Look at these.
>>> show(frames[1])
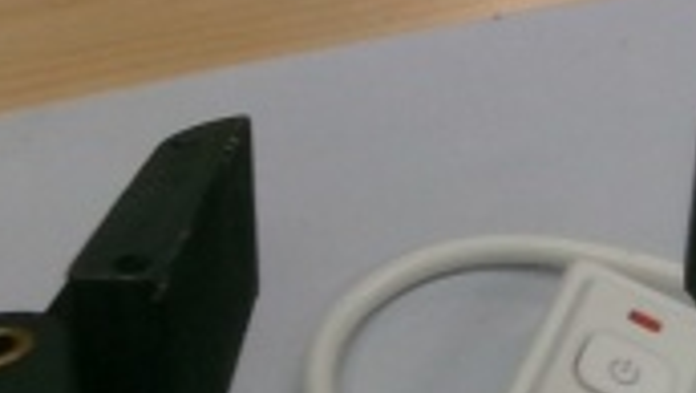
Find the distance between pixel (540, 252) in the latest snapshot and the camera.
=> 21.5 cm
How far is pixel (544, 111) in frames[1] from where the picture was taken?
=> 25.4 cm
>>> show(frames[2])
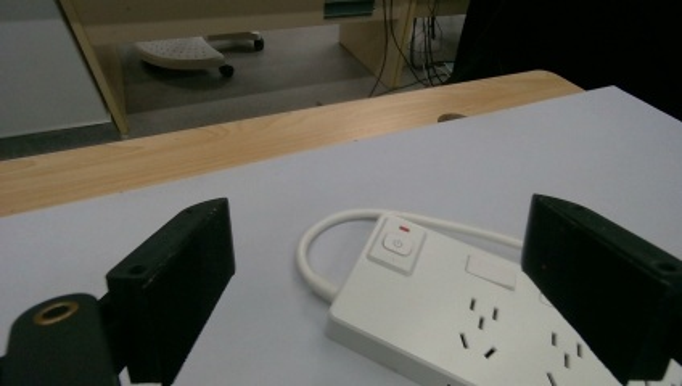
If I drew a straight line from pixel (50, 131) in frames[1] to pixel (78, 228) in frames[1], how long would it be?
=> 3.6 cm
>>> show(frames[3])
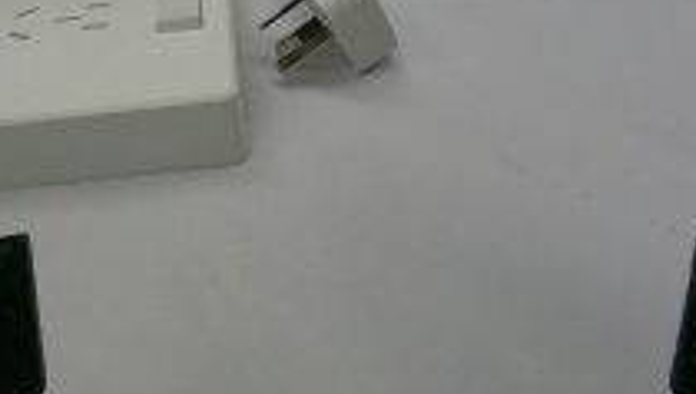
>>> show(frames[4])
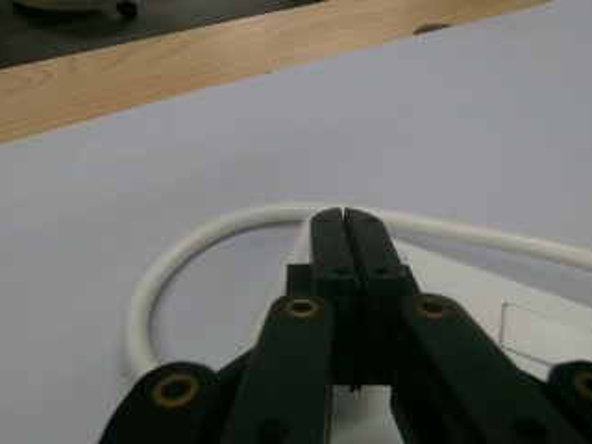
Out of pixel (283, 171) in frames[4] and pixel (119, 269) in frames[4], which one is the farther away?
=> pixel (283, 171) in frames[4]
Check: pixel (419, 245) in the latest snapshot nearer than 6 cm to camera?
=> no
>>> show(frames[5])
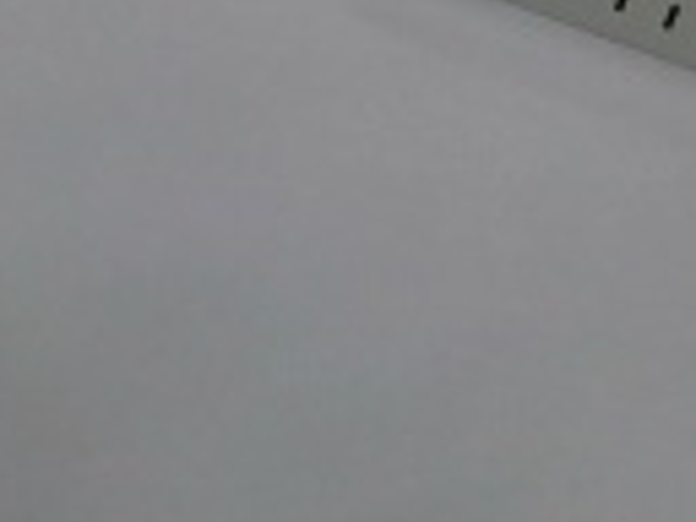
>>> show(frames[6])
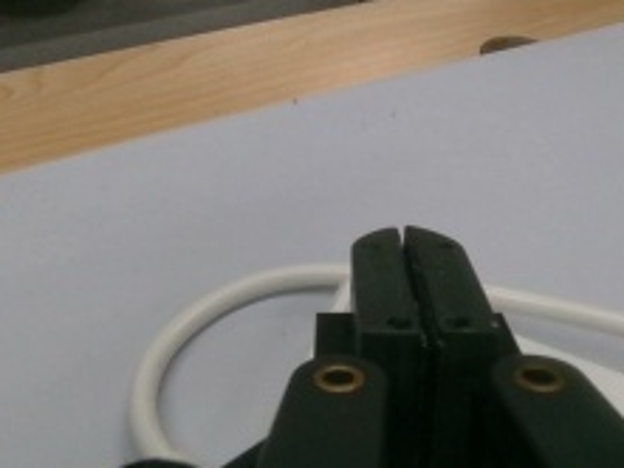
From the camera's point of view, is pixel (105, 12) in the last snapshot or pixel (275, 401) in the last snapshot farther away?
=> pixel (105, 12) in the last snapshot
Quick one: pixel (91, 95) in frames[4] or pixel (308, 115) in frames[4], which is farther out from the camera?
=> pixel (91, 95) in frames[4]
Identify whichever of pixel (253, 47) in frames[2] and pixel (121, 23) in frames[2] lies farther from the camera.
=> pixel (253, 47) in frames[2]
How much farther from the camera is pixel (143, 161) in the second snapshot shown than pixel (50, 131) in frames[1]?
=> 7.6 cm
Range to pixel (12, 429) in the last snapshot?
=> 15.8 cm
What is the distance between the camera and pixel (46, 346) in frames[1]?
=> 6.8 cm
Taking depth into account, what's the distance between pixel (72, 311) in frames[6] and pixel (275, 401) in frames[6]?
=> 6.7 cm
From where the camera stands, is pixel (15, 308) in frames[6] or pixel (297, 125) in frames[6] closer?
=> pixel (15, 308) in frames[6]
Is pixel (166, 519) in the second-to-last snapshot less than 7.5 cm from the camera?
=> no
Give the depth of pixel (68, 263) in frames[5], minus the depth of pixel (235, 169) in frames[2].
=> -8.0 cm
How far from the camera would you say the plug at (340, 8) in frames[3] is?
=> 21.5 cm
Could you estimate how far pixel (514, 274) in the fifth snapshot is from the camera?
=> 23.2 cm
